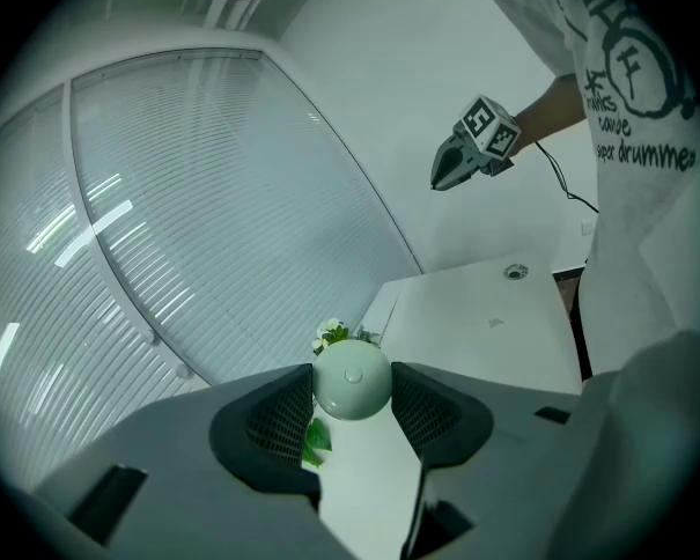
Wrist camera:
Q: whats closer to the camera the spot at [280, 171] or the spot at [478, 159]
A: the spot at [478, 159]
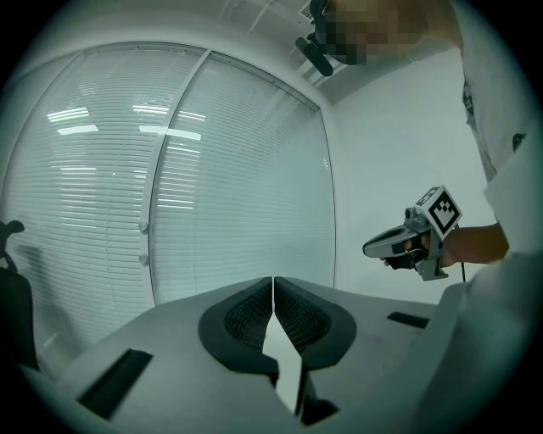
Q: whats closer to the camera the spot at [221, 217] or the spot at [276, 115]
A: the spot at [221, 217]
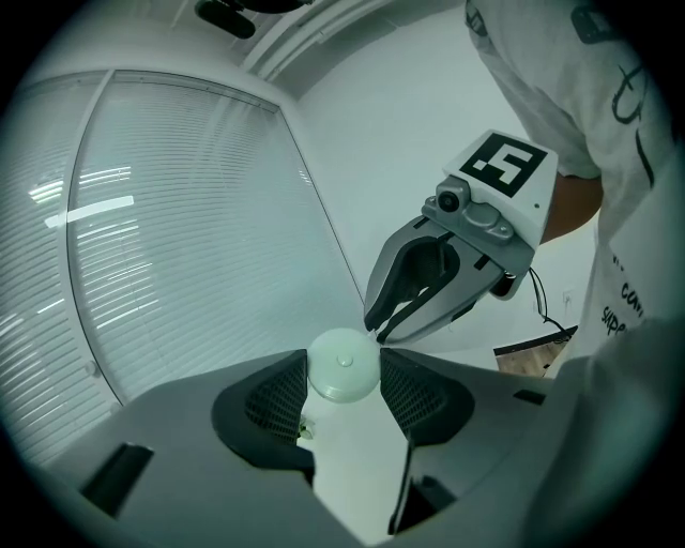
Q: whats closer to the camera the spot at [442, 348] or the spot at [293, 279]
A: the spot at [293, 279]
